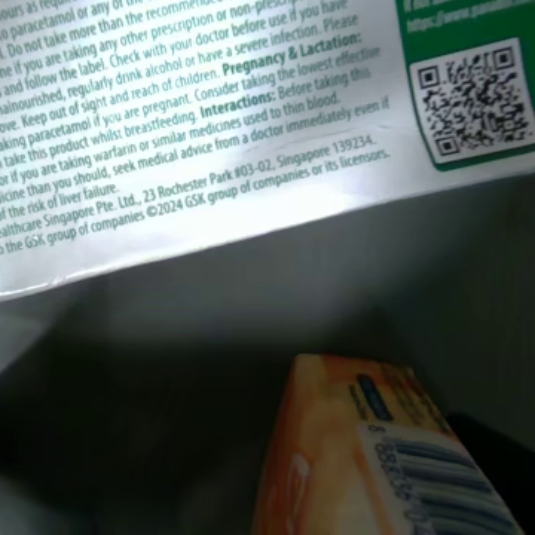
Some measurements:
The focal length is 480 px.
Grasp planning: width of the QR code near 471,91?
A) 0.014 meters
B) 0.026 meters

A)

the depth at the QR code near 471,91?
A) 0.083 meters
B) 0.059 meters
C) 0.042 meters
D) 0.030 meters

B)

